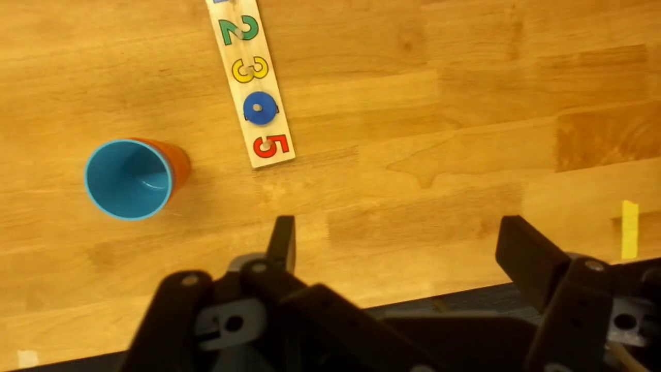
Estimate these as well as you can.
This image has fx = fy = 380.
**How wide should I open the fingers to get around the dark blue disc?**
3.9 cm.

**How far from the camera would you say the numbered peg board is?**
43.2 cm.

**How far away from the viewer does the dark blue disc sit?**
44.6 cm.

